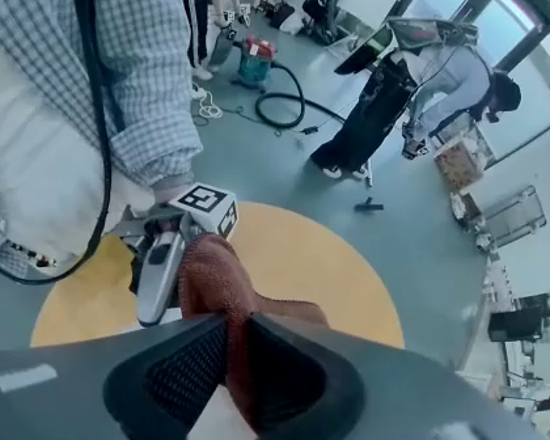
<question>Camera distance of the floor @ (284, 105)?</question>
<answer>1.785 meters</answer>
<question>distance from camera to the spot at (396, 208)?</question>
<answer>1.812 meters</answer>
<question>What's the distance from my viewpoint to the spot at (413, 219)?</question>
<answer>1.855 meters</answer>
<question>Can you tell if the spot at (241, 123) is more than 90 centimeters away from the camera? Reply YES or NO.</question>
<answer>YES</answer>
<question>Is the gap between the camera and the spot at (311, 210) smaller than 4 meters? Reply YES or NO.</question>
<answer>YES</answer>
